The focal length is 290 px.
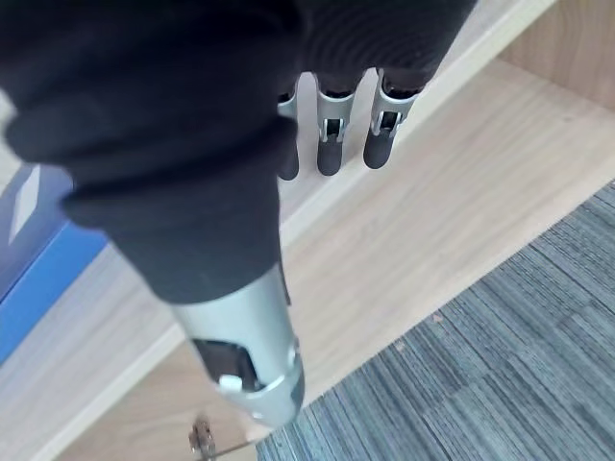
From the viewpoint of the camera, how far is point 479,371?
482 mm

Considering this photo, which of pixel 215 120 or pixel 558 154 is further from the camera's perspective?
pixel 558 154

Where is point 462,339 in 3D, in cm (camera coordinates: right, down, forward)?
(28.6, 17.1, 50.8)

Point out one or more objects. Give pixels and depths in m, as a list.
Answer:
- blue folder (30, 241): 0.290 m

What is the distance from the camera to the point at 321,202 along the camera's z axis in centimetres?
17.6

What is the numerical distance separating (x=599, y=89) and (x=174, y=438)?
84.2 cm

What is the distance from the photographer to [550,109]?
0.478 metres

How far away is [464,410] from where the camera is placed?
18.75 inches

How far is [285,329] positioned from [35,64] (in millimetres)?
65

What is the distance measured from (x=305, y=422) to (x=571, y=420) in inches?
17.37

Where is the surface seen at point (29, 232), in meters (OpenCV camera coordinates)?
(-0.279, -0.009, 0.304)

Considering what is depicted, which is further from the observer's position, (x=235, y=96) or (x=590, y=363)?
(x=590, y=363)

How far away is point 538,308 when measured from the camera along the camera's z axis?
1.530 ft

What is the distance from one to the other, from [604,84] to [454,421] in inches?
21.82

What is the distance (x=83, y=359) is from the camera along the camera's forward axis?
252 millimetres

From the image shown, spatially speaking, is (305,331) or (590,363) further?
(305,331)

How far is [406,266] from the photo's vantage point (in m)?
0.532

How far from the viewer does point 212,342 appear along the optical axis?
0.062 meters
